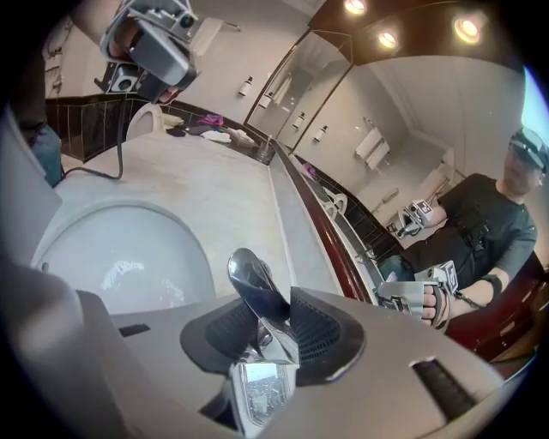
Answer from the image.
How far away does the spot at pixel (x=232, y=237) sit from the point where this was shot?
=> roughly 26.6 centimetres
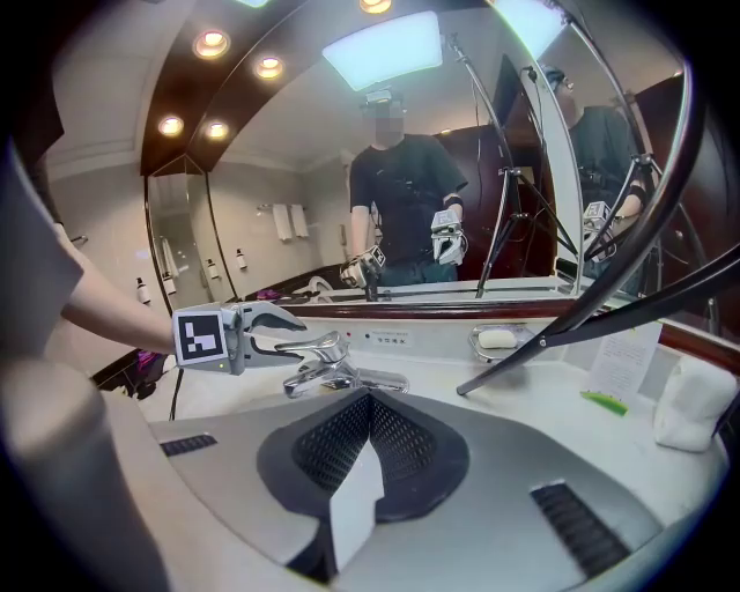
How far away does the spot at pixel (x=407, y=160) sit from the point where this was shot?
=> roughly 67.9 centimetres
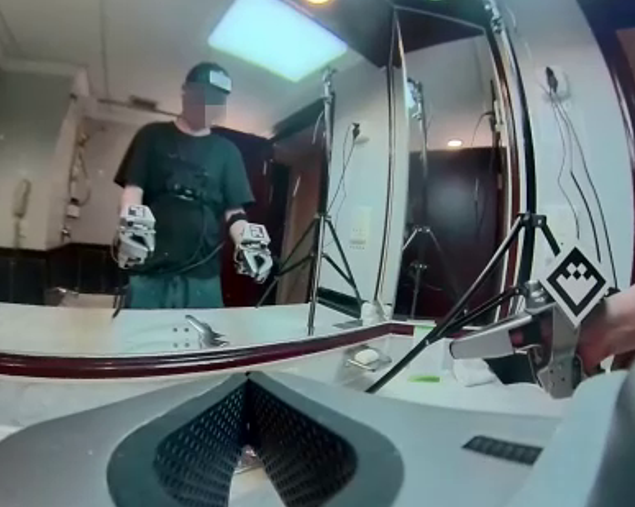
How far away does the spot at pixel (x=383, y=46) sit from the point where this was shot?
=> roughly 94.5 centimetres
